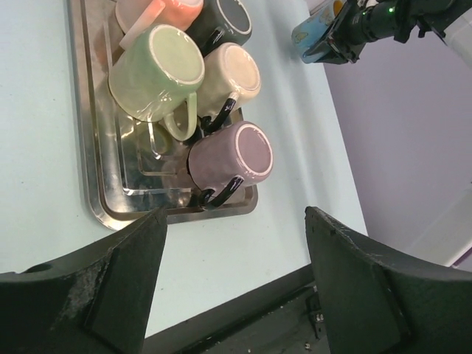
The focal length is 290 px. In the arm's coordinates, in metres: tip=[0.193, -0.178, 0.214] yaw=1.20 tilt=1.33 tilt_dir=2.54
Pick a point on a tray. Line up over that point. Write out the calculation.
Tray: pixel (135, 171)
Spot straight below the gripper: (98, 249)
Gap right in the image: about 0.028 m
Gap up in the image: about 0.094 m
Image right, in the arm's axes = (cos(yaw), sin(yaw)) = (cos(1.20), sin(1.20)) = (0.362, 0.932)
Image up, in the arm's axes = (-sin(yaw), cos(yaw)) = (-0.932, 0.362)
Move = gap right * image right + gap up * image up = 0.028 * (0.362, 0.932) + 0.094 * (-0.932, 0.362) = (-0.077, 0.060) m
New position = tip + move = (0.193, -0.178) + (-0.077, 0.060) = (0.116, -0.118) m
Length of the move = sqrt((-0.077)^2 + 0.060^2) = 0.098 m
Already lined up (within 0.02 m)? 0.098 >= 0.02, so no
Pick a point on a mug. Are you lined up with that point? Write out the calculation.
Mug: pixel (158, 74)
Spot straight below the gripper: (98, 249)
Gap right in the image: about 0.005 m
Gap up in the image: about 0.172 m
Image right, in the arm's axes = (cos(yaw), sin(yaw)) = (cos(1.20), sin(1.20)) = (0.362, 0.932)
Image up, in the arm's axes = (-sin(yaw), cos(yaw)) = (-0.932, 0.362)
Move = gap right * image right + gap up * image up = 0.005 * (0.362, 0.932) + 0.172 * (-0.932, 0.362) = (-0.158, 0.067) m
New position = tip + move = (0.193, -0.178) + (-0.158, 0.067) = (0.035, -0.111) m
Length of the move = sqrt((-0.158)^2 + 0.067^2) = 0.172 m
Lined up (within 0.02 m)? 0.172 >= 0.02, so no
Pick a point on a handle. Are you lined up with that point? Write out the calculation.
Handle: pixel (141, 22)
Spot straight below the gripper: (98, 249)
Gap right in the image: about -0.011 m (as if seen from straight overhead; perspective puts the point's pixel right of the landing spot)
Gap up in the image: about 0.253 m
Image right, in the arm's axes = (cos(yaw), sin(yaw)) = (cos(1.20), sin(1.20)) = (0.362, 0.932)
Image up, in the arm's axes = (-sin(yaw), cos(yaw)) = (-0.932, 0.362)
Move = gap right * image right + gap up * image up = -0.011 * (0.362, 0.932) + 0.253 * (-0.932, 0.362) = (-0.240, 0.081) m
New position = tip + move = (0.193, -0.178) + (-0.240, 0.081) = (-0.047, -0.097) m
Length of the move = sqrt((-0.240)^2 + 0.081^2) = 0.253 m
Lined up (within 0.02 m)? 0.253 >= 0.02, so no
